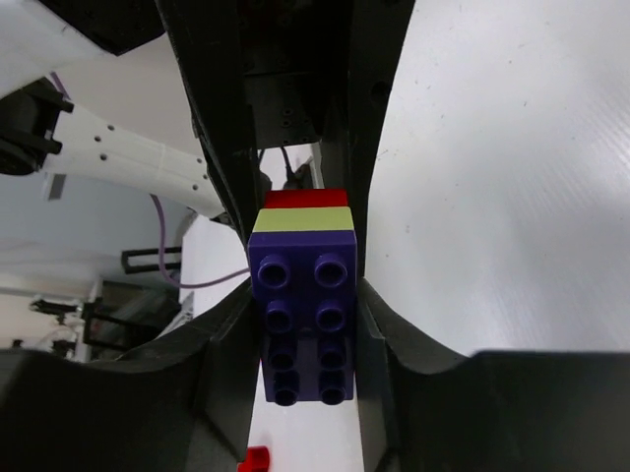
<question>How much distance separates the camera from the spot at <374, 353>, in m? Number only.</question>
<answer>0.076</answer>
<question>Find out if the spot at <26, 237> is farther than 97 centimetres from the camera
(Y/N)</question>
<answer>Y</answer>
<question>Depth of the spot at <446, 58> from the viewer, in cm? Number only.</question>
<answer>44.8</answer>
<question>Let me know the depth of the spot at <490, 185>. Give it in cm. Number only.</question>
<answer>36.4</answer>
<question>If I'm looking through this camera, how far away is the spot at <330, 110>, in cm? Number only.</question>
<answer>17.0</answer>
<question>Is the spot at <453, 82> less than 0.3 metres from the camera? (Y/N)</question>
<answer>N</answer>
